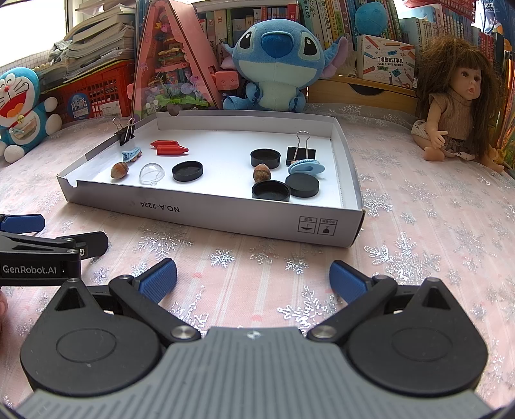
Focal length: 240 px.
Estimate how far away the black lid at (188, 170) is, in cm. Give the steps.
Physical size ≈ 3.3 cm
Opposite edges: (172, 174), (202, 168)
Apparent size = √((202 − 172)² + (174 − 168)²) = 31 px
Depth = focal length × physical size / apparent size = 240 × 3.3 / 31 = 25.5 cm
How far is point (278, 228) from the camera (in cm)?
16.9
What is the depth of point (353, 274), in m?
0.109
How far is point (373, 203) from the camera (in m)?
0.213
